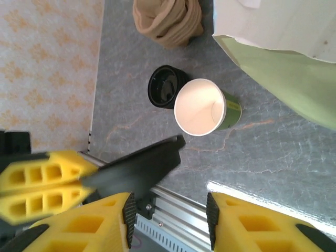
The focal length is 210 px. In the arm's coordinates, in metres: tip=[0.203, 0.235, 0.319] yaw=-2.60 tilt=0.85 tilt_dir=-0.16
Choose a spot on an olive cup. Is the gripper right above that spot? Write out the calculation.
Olive cup: pixel (202, 107)
Where the gripper would land: (295, 154)
Gap right in the image ≈ -0.147 m
Gap up in the image ≈ 0.084 m
Image right, in the arm's axes = (cos(yaw), sin(yaw)) = (cos(-2.60), sin(-2.60)) = (-0.857, -0.516)
Image up, in the arm's axes = (-sin(yaw), cos(yaw)) = (0.516, -0.857)
Move = gap right * image right + gap up * image up = -0.147 * (-0.857, -0.516) + 0.084 * (0.516, -0.857) = (0.169, 0.004) m
New position = tip + move = (0.203, 0.235) + (0.169, 0.004) = (0.372, 0.239) m
Length of the move = sqrt(0.169^2 + 0.004^2) = 0.169 m
Lined up (within 0.02 m)? 0.169 >= 0.02, so no
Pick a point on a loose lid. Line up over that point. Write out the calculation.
Loose lid: pixel (165, 86)
Where the gripper would land: (295, 154)
Gap right in the image ≈ -0.236 m
Gap up in the image ≈ 0.137 m
Image right, in the arm's axes = (cos(yaw), sin(yaw)) = (cos(-2.60), sin(-2.60)) = (-0.857, -0.516)
Image up, in the arm's axes = (-sin(yaw), cos(yaw)) = (0.516, -0.857)
Move = gap right * image right + gap up * image up = -0.236 * (-0.857, -0.516) + 0.137 * (0.516, -0.857) = (0.273, 0.004) m
New position = tip + move = (0.203, 0.235) + (0.273, 0.004) = (0.476, 0.239) m
Length of the move = sqrt(0.273^2 + 0.004^2) = 0.273 m
Lined up before moving (within 0.02 m)? 0.273 >= 0.02, so no
